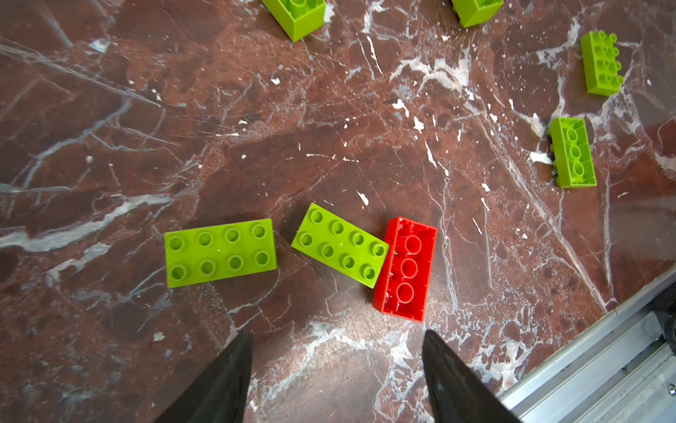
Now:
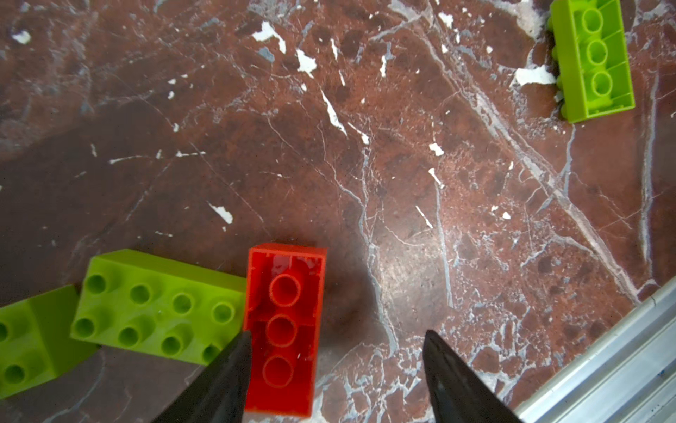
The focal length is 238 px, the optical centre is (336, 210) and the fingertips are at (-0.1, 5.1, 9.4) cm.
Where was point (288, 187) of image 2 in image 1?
[401, 190]
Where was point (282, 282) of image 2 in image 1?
[411, 239]
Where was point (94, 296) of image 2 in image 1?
[312, 223]
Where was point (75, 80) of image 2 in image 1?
[297, 108]
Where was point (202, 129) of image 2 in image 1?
[359, 148]
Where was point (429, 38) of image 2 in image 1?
[484, 126]
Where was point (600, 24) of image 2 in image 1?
[576, 137]
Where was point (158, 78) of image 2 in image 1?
[340, 116]
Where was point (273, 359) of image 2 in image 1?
[403, 284]
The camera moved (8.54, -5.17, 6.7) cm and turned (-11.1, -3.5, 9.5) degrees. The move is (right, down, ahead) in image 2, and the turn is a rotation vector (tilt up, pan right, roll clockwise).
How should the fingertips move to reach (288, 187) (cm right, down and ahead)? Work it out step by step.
Same point in image 1: (401, 190)
Lens distortion: small
Corrected for the turn = (401, 190) rotated by (11.1, 3.5, -9.5) degrees = (411, 129)
Disparity in x = 411 − 288 = 123 px
Pixels from centre = 411 − 336 = 75 px
Depth = (focal length × move right − pixels from centre × move ahead) ÷ disparity = (238 × 8.54 − 75 × 6.7) ÷ 123 = (2032.52 − 502.5) ÷ 123 = 1530.02 ÷ 123 = 12.4 cm
Right of the camera = (x − centre x) × depth ÷ focal length = (288 − 336) × 12.4 ÷ 238 = -2.5 cm
Down from the camera = (y − centre y) × depth ÷ focal length = (187 − 210) × 12.4 ÷ 238 = -1.2 cm
Offset = (right, down, depth) − fingertips = (-2.5, -1.2, 12.4) − (-0.1, 5.1, 9.4) = (-2.4, -6.3, 3.0) cm
Between the fingers? no
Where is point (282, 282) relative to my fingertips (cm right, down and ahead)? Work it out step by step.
Same point in image 1: (411, 239)
Lens distortion: small
Corrected for the turn = (411, 239) rotated by (11.1, 3.5, -9.5) degrees = (427, 179)
Disparity in x = 427 − 282 = 145 px
Pixels from centre = 427 − 336 = 91 px
Depth = (focal length × move right − pixels from centre × move ahead) ÷ disparity = (238 × 8.54 − 91 × 6.7) ÷ 145 = (2032.52 − 609.7) ÷ 145 = 1422.82 ÷ 145 = 9.8 cm
Right of the camera ≈ -2.2 cm
Down from the camera ≈ 2.8 cm
Offset = (right, down, depth) − fingertips = (-2.2, 2.8, 9.8) − (-0.1, 5.1, 9.4) = (-2.1, -2.3, 0.4) cm
Between the fingers? no
